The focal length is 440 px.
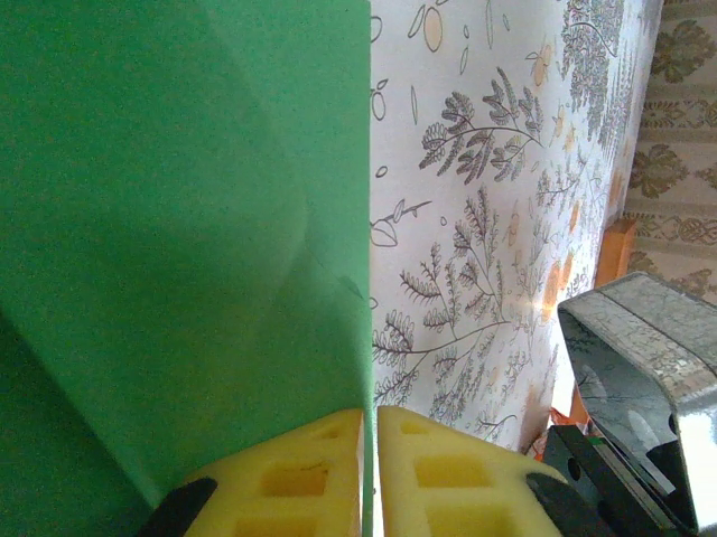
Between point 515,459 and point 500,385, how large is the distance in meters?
0.15

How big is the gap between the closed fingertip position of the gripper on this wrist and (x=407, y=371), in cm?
3.3

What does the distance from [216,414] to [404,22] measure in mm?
85

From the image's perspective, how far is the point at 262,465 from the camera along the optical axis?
0.07 meters

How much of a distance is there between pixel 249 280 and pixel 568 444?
12.3 centimetres

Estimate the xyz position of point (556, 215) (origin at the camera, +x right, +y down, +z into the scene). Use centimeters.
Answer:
(10.7, -3.0, 23.9)

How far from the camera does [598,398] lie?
4.51 inches

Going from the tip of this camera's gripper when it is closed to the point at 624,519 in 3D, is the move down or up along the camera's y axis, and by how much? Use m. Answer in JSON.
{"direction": "down", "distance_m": 0.031}

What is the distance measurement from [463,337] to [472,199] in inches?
1.96

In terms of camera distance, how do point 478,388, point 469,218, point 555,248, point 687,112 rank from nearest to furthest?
point 469,218, point 478,388, point 555,248, point 687,112

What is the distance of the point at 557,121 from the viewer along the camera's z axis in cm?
20.6

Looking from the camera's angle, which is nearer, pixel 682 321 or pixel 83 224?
pixel 83 224

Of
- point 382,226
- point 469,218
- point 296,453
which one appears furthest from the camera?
point 469,218

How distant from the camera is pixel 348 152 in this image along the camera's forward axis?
0.257 feet

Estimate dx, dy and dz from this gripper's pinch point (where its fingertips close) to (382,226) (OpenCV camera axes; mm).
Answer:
(3, -44, 6)

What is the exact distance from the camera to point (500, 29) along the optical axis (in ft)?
0.43

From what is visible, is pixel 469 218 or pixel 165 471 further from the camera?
pixel 469 218

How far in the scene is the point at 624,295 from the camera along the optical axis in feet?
0.33

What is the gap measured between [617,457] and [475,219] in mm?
86

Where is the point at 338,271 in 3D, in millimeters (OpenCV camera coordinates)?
(-4, 0, 82)

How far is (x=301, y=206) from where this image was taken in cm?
7.1

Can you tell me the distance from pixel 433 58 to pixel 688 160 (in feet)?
1.93

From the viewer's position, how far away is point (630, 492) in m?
0.12

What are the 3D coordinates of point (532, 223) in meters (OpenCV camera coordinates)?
(0.079, -0.022, 0.203)

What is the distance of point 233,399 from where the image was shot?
0.07 metres

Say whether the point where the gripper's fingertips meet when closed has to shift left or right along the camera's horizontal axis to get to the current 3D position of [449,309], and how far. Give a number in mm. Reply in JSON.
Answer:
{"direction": "right", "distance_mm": 26}

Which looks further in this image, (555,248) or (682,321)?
(555,248)
